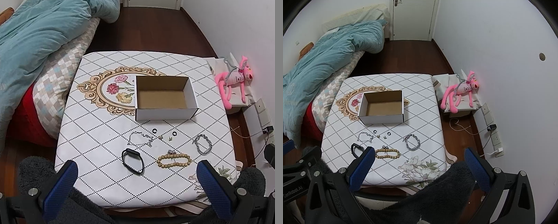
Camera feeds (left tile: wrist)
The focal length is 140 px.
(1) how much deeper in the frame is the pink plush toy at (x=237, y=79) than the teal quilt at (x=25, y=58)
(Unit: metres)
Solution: 0.42 m.
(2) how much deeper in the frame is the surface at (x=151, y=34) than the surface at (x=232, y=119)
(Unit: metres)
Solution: 0.49 m.
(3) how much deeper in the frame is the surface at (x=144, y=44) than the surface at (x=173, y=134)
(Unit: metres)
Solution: 0.90 m.
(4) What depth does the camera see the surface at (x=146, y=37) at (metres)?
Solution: 1.38 m.
